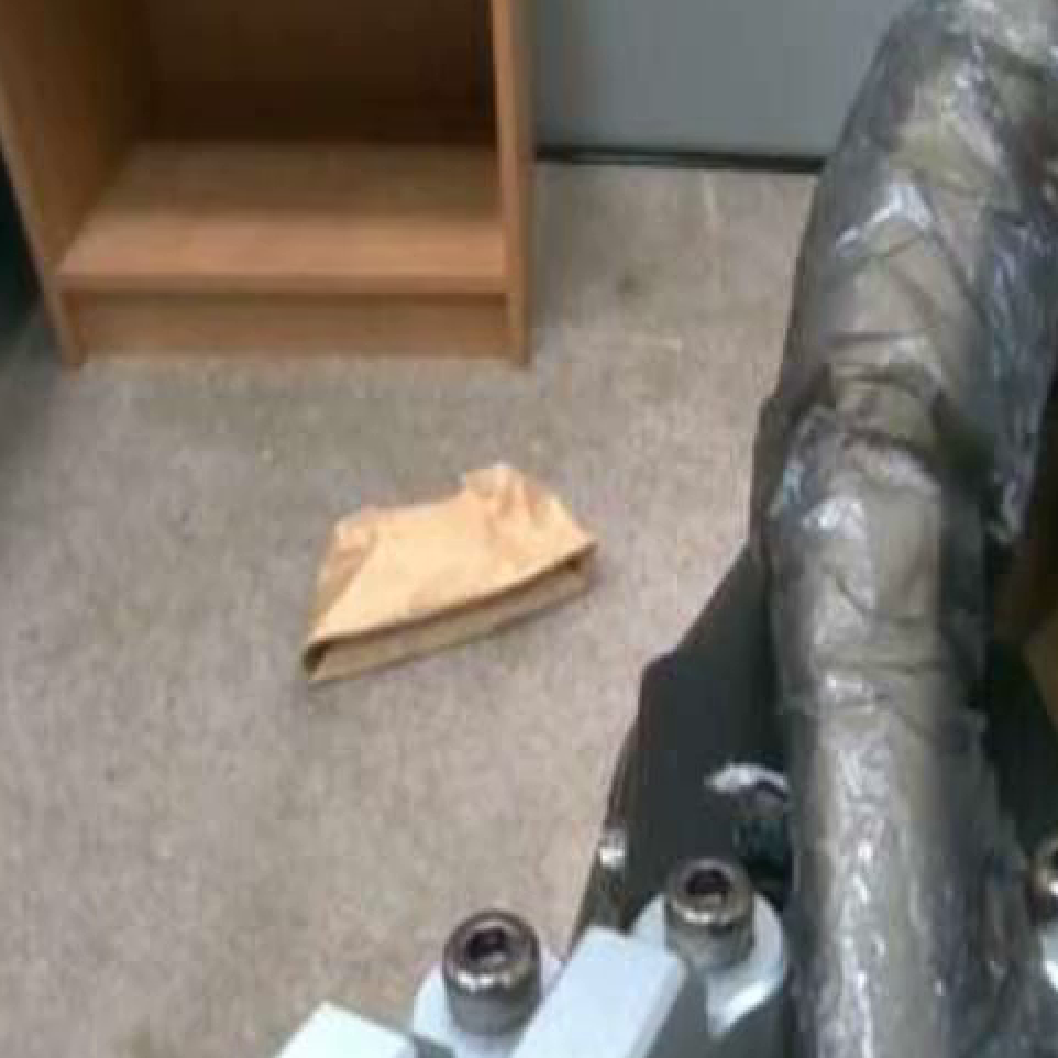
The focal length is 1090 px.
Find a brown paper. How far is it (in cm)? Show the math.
Location: (443, 568)
Edges: (310, 612), (575, 518)
Size in the image = √((575 - 310)² + (612 - 518)²) = 281 px
Actual size ≈ 18.0 cm
Distance from the camera = focal length · actual size / size in the image = 1090 · 18.0 / 281 = 69.8 cm
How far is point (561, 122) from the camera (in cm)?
112.6
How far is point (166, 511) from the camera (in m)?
0.803
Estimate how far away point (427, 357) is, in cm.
92.6
